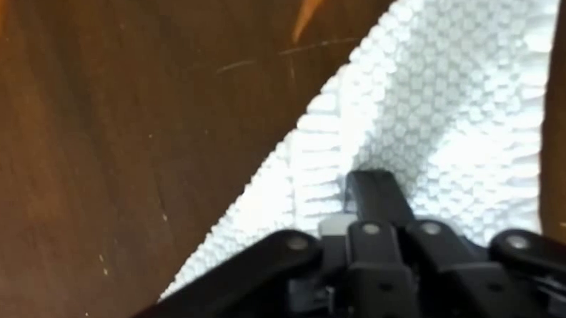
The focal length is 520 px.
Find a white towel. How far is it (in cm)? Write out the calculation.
Location: (427, 111)
Edge pixels: (339, 69), (539, 227)
Apparent size = √((539 − 339)² + (227 − 69)²) = 255 px
Physical size ≈ 7.8 cm
Depth = focal length × physical size ÷ apparent size = 520 × 7.8 ÷ 255 = 15.9 cm
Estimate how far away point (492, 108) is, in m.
0.158
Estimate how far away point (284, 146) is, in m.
0.168
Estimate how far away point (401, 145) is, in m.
0.162
